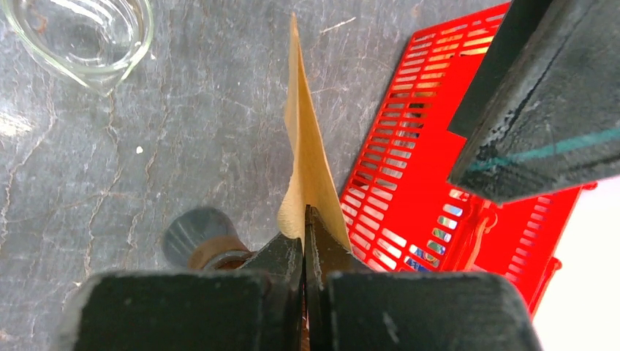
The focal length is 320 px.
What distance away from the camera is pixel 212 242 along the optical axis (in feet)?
1.060

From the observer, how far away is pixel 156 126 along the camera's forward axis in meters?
0.341

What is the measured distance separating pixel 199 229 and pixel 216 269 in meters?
0.108

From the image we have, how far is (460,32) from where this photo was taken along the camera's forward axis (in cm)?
43.6

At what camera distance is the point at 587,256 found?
0.489 m

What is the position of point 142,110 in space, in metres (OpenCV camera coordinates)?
(-0.175, -0.069, 0.330)

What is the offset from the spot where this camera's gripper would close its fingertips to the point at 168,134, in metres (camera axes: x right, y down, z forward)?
(-0.154, -0.064, 0.201)

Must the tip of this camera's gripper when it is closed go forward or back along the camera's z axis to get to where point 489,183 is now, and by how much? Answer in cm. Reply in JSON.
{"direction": "back", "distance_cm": 7.8}

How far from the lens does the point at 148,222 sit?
0.361 metres

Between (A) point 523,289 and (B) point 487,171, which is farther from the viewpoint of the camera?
(A) point 523,289

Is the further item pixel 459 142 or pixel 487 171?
pixel 459 142

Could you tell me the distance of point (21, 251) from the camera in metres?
0.300

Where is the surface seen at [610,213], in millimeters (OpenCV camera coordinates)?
(471, 58, 487)

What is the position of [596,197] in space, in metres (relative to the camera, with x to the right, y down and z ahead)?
(0.466, 0.035, 0.504)

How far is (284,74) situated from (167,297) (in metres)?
0.409

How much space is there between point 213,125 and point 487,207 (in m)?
0.316

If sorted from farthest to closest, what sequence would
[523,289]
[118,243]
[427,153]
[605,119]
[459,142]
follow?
[523,289]
[427,153]
[459,142]
[118,243]
[605,119]

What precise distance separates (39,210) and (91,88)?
12.8cm

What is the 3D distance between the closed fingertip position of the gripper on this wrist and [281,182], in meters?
0.305

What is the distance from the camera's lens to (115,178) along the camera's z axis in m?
0.331

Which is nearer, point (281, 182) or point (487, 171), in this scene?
point (487, 171)

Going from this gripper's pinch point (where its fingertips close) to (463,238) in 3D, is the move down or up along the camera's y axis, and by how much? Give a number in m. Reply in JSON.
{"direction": "down", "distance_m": 0.046}

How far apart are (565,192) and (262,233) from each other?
0.500 meters

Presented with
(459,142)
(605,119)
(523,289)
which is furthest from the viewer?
(523,289)

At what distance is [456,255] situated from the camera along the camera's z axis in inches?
12.63

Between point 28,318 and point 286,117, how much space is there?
0.357m

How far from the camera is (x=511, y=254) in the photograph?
542mm
